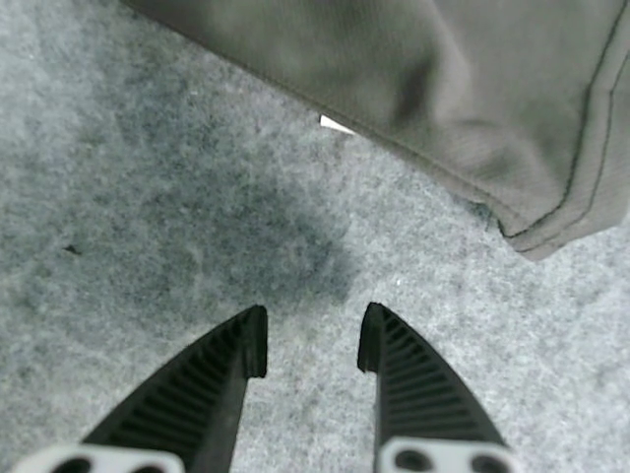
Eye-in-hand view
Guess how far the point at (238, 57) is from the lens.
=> Around 5.4 inches.
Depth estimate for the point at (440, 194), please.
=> Around 5.6 inches.
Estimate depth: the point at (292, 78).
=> Around 5.4 inches.
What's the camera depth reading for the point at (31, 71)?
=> Around 5.4 inches.
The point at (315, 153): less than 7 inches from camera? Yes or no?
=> Yes.
